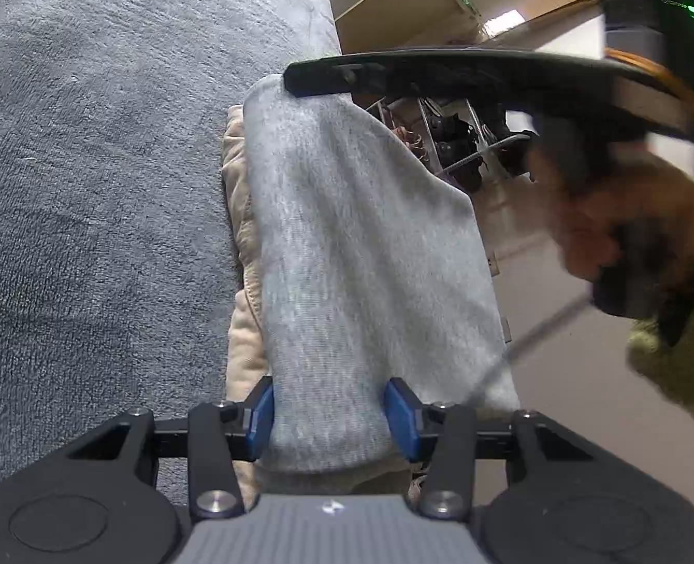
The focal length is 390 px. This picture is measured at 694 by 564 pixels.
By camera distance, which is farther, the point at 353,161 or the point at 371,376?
the point at 353,161

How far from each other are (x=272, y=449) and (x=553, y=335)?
115.1cm

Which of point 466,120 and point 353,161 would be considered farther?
point 466,120

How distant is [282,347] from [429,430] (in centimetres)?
5.8

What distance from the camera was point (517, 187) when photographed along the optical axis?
1172 mm

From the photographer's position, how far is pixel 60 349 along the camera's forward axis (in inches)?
4.78

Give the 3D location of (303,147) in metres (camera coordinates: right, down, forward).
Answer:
(-0.021, -0.065, 0.178)

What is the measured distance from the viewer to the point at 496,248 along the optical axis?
1.208 m

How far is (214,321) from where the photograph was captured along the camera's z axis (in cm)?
18.8

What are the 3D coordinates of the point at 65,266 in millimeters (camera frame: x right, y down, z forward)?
(-119, -8, 133)

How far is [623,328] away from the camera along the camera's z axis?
2.973 feet

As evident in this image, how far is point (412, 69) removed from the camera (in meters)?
0.124

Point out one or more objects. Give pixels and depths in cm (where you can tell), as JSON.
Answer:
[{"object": "bed", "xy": [69, 177], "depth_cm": 14.3}, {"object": "garment", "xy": [359, 265], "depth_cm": 17.1}, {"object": "sleeve", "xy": [691, 327]}]

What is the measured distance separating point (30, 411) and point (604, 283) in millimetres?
264

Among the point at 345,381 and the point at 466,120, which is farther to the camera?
the point at 466,120

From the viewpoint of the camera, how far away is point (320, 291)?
147mm

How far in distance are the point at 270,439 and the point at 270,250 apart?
0.073 metres

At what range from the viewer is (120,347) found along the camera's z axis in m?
0.144
